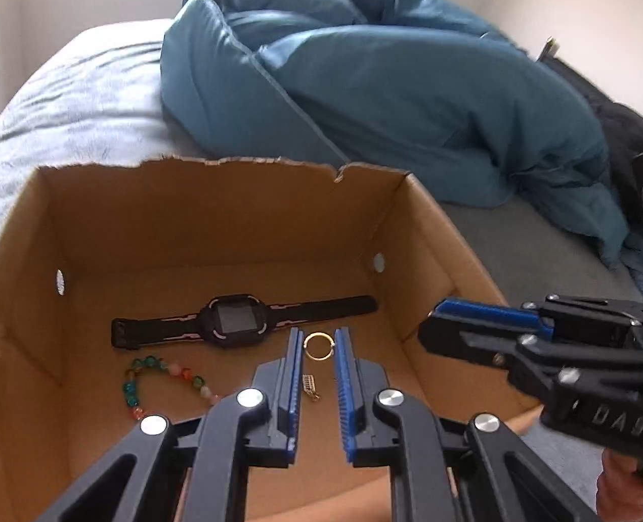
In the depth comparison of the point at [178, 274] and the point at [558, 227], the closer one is the point at [178, 274].
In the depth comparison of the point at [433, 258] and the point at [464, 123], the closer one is the point at [433, 258].
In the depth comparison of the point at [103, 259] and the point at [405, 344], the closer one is the point at [103, 259].
